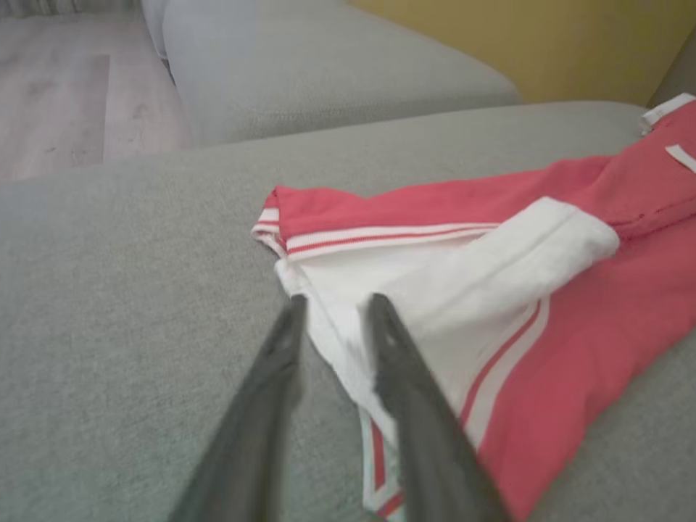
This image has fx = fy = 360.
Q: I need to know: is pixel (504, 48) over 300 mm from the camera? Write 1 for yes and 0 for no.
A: 1
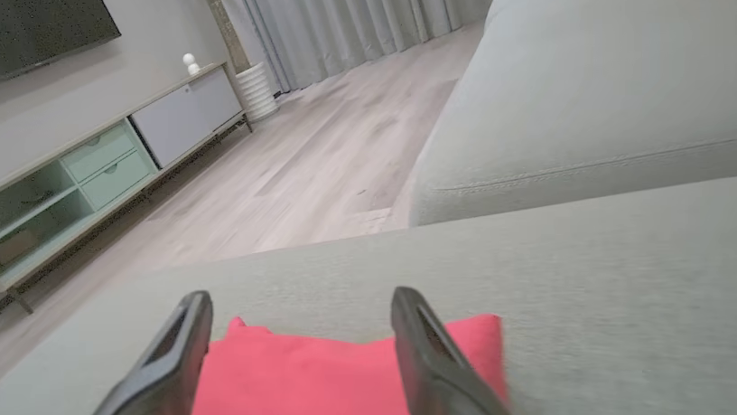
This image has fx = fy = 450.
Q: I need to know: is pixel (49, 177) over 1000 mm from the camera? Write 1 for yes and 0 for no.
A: 1
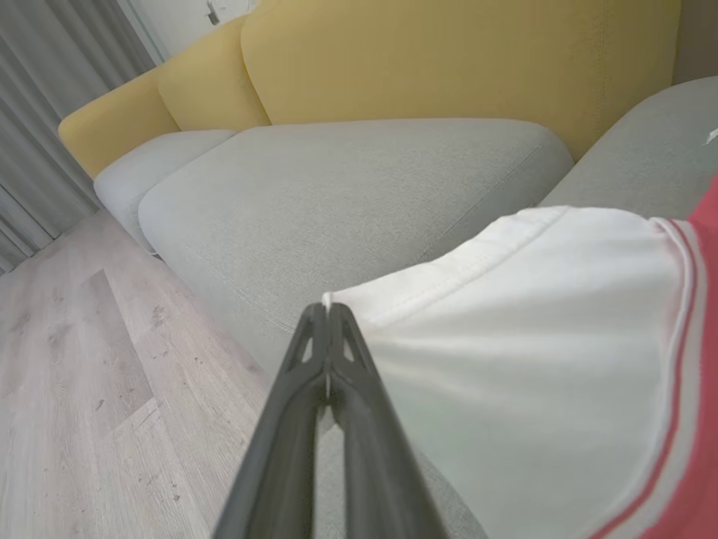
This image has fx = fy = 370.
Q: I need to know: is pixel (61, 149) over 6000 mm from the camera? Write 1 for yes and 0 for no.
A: 0
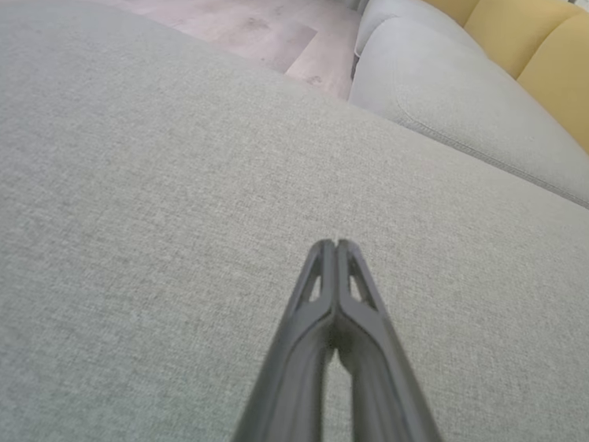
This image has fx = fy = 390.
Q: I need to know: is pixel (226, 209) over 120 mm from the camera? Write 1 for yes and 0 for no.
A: 1
